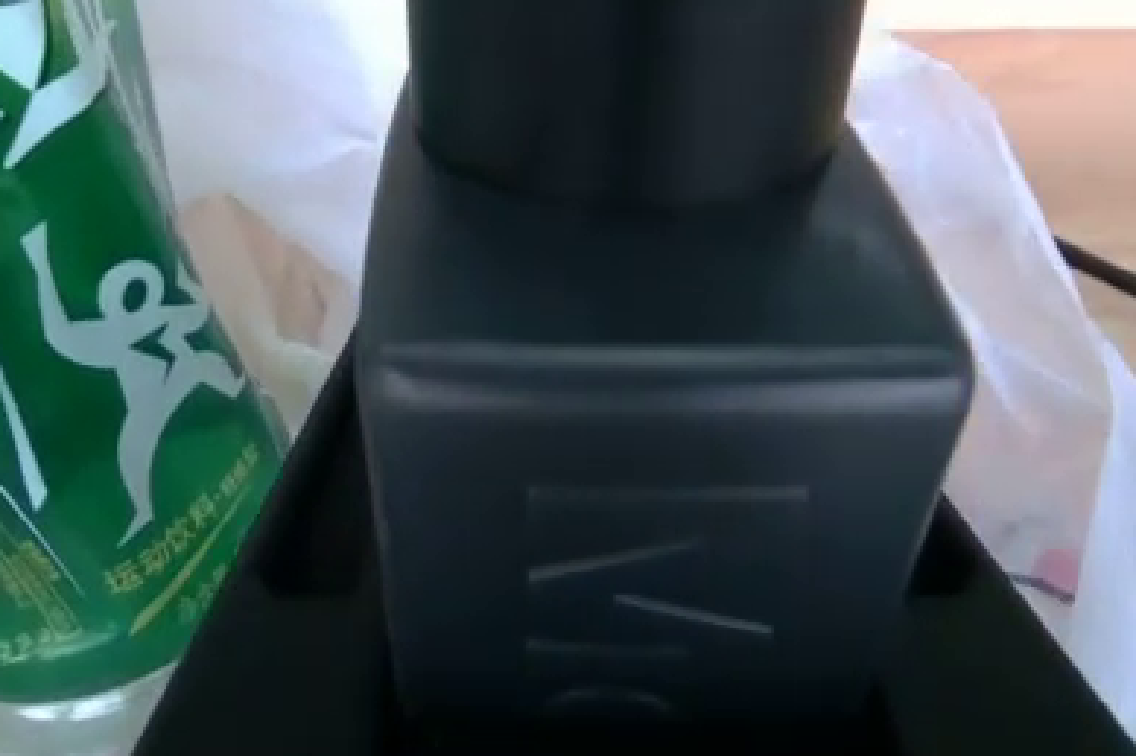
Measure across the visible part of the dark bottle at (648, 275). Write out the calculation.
True size ≈ 3.7 cm
Edge pixels: (366, 275), (935, 275)
Size in pixels = 935 − 366 = 569 px
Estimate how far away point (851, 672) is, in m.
0.070
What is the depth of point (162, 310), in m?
0.127
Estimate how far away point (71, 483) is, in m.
0.125
